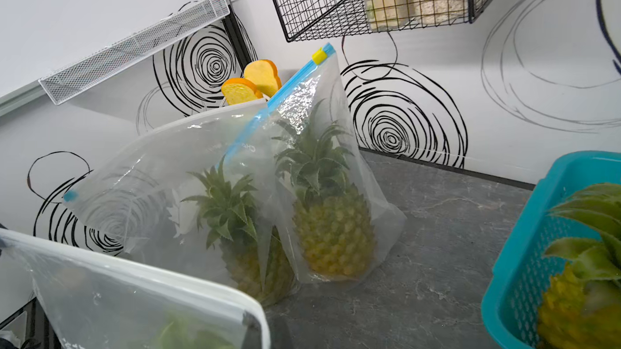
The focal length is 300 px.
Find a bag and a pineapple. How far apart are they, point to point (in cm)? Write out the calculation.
Bag: pixel (182, 203), depth ≈ 37.5 cm
Pineapple: pixel (333, 223), depth ≈ 38.5 cm
Offset across the image ≈ 19.4 cm
Depth offset = 38.5 - 37.5 = 1.0 cm
Distance = √(offset across the image² + depth offset²) = √(19.4² + 1.0²) = 19.4 cm
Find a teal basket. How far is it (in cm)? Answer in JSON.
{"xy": [524, 271], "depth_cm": 27.8}
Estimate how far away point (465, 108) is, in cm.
50.4
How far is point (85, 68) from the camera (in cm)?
65.0
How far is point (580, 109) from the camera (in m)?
0.391
